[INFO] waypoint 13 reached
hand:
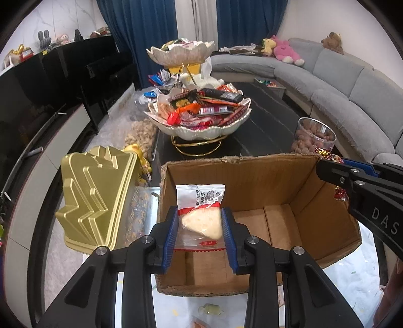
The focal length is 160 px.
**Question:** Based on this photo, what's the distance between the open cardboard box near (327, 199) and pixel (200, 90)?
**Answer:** About 17.6 inches.

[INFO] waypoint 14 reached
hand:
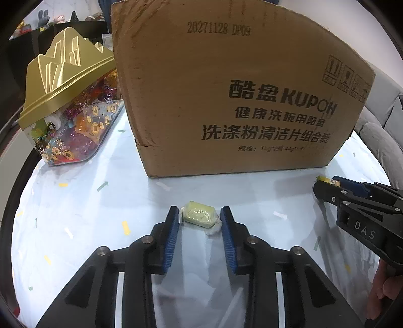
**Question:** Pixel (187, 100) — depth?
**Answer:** About 2.8 inches.

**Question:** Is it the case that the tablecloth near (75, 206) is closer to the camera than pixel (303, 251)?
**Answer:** No.

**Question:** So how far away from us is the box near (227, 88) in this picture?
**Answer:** About 2.6 inches.

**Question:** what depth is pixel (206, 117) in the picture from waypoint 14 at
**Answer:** About 3.2 inches.

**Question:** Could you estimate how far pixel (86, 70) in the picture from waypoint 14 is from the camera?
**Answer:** About 4.3 inches.

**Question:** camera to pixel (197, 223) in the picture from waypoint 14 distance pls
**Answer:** About 4.2 inches.

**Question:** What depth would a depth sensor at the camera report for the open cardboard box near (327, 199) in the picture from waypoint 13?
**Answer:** About 6.7 inches.

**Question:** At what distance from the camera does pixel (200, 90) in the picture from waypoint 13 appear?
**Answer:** About 17.6 inches.

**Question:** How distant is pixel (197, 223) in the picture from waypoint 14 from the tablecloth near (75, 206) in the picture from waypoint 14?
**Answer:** About 4.7 inches.

